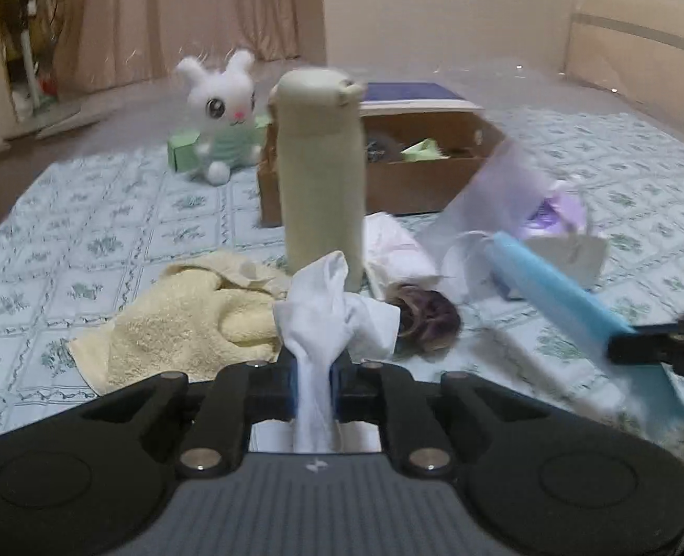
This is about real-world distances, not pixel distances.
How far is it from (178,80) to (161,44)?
34.4 centimetres

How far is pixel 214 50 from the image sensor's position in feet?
5.804

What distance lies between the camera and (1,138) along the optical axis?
1.094m

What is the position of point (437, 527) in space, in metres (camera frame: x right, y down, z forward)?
(0.015, 0.037, 0.048)

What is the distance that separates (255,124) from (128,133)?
44.9 cm

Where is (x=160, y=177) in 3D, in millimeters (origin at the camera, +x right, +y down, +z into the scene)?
(-285, -156, 553)

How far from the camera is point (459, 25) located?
1.313m

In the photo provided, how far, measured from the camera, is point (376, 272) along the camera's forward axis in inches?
13.25

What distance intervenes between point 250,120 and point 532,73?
1.345 m

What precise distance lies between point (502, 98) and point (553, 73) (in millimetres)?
916

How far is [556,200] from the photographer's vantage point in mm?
317

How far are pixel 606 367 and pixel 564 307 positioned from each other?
0.050 m

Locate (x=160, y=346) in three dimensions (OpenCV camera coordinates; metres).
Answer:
(-0.125, 0.049, 0.249)

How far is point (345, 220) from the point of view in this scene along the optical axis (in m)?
0.297

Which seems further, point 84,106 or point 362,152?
point 84,106

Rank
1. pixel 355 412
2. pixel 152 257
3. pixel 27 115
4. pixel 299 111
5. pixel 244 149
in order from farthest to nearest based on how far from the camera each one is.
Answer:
1. pixel 27 115
2. pixel 244 149
3. pixel 152 257
4. pixel 299 111
5. pixel 355 412

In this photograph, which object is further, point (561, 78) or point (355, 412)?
point (561, 78)

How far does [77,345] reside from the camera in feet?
0.882

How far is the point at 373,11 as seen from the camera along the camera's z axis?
1.220m

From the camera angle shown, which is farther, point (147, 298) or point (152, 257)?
point (152, 257)

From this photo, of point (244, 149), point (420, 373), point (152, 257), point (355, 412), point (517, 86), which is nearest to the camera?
point (355, 412)

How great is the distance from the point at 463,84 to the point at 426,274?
3.343 ft

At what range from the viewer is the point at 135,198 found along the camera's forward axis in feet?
1.624
